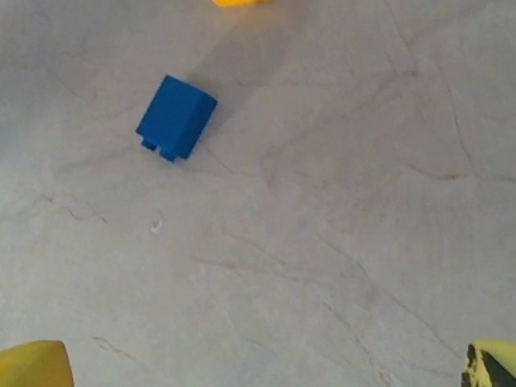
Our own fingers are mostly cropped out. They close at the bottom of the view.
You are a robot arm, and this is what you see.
**Question:** How far must the end effector move forward until its tips are level with the blue brick?
**Answer:** 217 mm

**Question:** Please say whether the blue brick lies to the right of the robot's hand. Yes or no?
**Answer:** no

